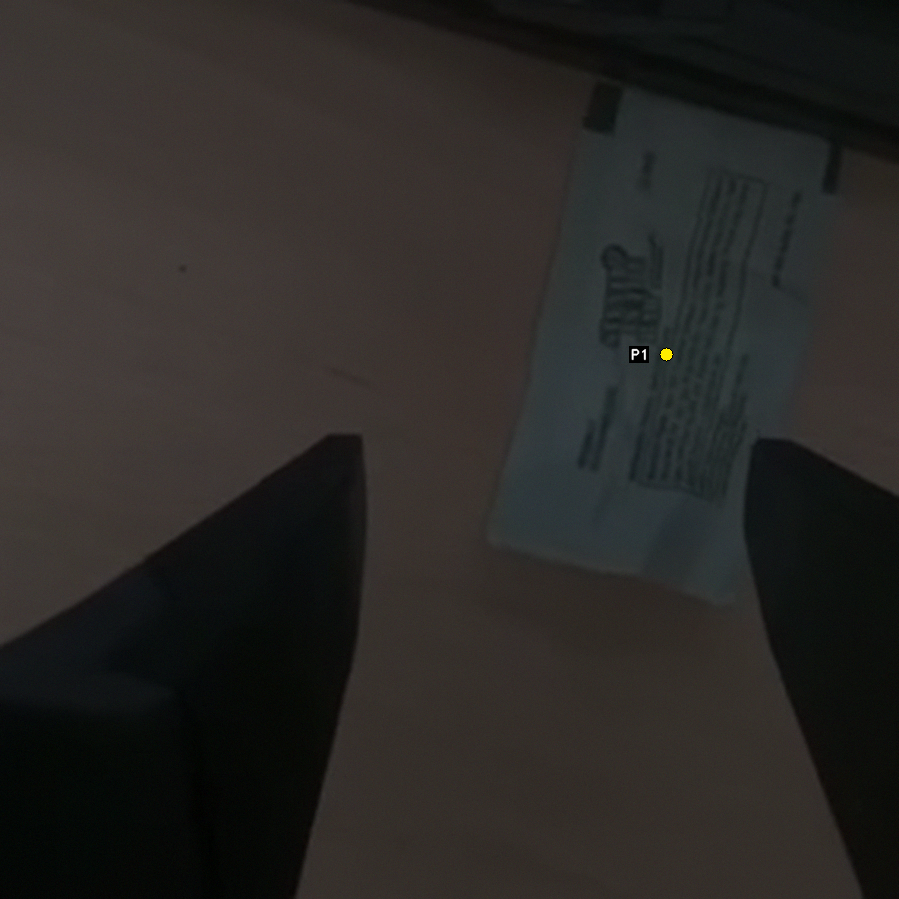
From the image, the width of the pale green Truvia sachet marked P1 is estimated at 1.4 inches.
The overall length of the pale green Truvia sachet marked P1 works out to 2.4 inches.
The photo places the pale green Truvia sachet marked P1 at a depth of 5.1 inches.
